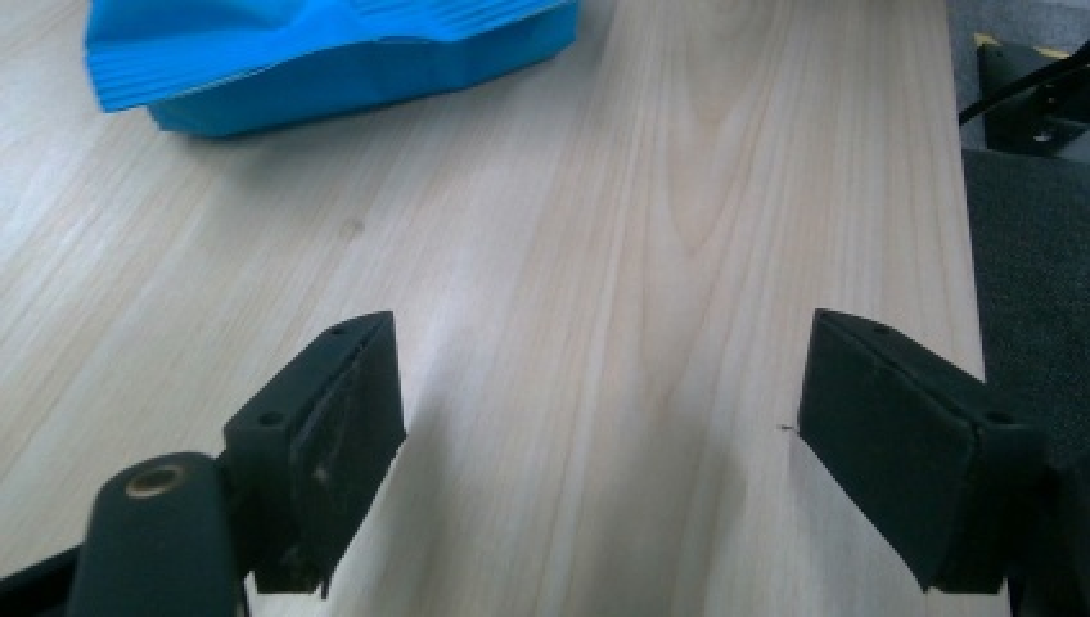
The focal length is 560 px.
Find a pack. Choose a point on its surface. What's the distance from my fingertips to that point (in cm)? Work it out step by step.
Where the fingertips would meet: pixel (593, 346), depth ≈ 11.4 cm
Pack: pixel (320, 60), depth ≈ 13.2 cm
Forward = object depth − fingertip depth = 13.2 − 11.4 = 1.8 cm
Right of the fingertips ≈ -6.4 cm
Down from the fingertips ≈ -6.7 cm
Straight-line distance = √(forward² + right² + down²) = √(1.8² + (-6.4)² + (-6.7)²) = 9.4 cm
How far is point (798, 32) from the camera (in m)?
0.178
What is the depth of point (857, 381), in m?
0.083
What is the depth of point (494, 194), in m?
0.142
